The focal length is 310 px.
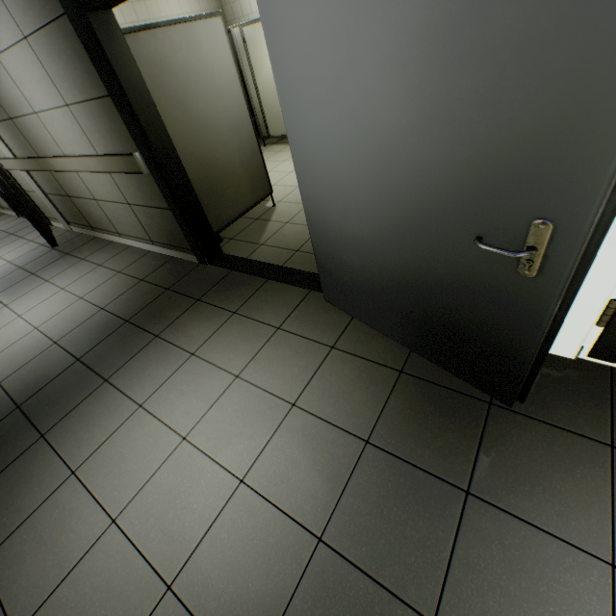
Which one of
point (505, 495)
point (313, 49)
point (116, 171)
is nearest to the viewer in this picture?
point (313, 49)

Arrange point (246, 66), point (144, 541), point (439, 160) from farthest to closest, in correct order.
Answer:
point (246, 66), point (144, 541), point (439, 160)

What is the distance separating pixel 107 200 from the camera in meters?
3.79

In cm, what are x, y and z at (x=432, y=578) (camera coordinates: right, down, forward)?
(50, 108, 123)

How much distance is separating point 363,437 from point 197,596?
1016mm

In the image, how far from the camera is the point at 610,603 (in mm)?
1090

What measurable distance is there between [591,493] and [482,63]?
1716 millimetres

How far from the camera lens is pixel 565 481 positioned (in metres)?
1.37

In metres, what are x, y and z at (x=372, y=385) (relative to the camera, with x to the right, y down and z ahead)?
(0.40, 0.48, 1.91)

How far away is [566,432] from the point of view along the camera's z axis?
1506 millimetres

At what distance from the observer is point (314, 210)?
1932mm

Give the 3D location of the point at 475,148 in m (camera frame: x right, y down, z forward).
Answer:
(0.56, -0.53, 1.03)

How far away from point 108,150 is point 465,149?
334 cm

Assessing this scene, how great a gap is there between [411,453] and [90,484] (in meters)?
1.85

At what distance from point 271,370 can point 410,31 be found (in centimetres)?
186

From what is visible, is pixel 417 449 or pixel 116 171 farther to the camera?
pixel 116 171

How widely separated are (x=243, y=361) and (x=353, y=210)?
4.36 ft

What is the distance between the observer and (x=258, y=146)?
147 inches

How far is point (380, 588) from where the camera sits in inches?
48.8

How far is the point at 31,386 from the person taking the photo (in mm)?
2561

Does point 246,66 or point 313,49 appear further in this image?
point 246,66

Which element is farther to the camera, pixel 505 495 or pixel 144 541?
pixel 144 541

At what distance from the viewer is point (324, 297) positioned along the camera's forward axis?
251 centimetres
